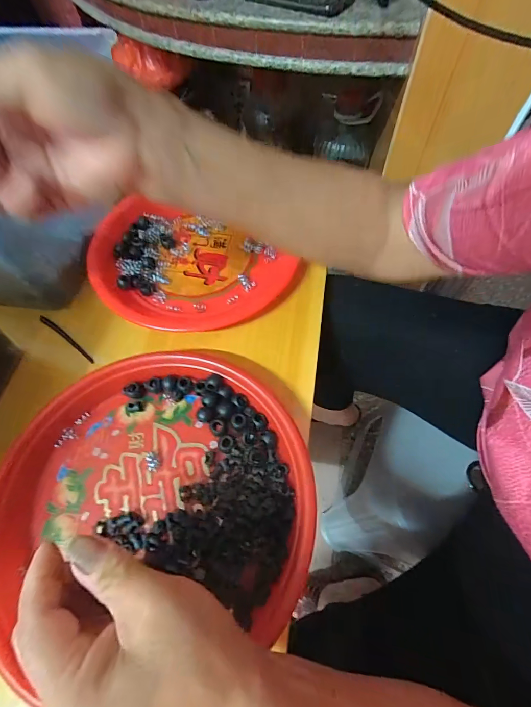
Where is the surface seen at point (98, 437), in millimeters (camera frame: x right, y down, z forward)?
(-145, 73, 289)

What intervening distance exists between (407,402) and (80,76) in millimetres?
463

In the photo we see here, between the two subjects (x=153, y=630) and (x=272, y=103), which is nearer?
(x=153, y=630)

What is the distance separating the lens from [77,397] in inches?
11.39

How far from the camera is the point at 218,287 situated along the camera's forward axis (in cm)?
36.2

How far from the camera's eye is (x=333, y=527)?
25.45 inches

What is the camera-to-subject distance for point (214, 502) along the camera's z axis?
0.848 ft

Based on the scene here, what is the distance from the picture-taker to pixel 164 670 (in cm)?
13.9

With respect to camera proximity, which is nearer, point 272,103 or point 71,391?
point 71,391

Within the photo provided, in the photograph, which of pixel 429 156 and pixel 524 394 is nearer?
pixel 524 394

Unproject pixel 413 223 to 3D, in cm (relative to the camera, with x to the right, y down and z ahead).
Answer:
(11.2, -9.9, 25.2)

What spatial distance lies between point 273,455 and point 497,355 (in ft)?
1.07

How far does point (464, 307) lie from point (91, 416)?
0.44 metres

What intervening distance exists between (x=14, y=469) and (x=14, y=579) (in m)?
0.08

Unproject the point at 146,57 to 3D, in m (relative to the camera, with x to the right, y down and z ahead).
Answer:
(-0.268, -0.669, 0.753)

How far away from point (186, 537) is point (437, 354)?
1.219ft

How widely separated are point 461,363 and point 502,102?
16.36 inches

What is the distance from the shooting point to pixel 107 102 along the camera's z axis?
170mm

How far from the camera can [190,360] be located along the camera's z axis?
11.68 inches

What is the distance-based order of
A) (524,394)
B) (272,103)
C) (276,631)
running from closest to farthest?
(276,631)
(524,394)
(272,103)

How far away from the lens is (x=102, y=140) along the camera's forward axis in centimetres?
17.9

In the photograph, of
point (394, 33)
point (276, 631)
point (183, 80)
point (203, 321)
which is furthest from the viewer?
point (183, 80)

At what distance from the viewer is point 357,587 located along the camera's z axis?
559 millimetres
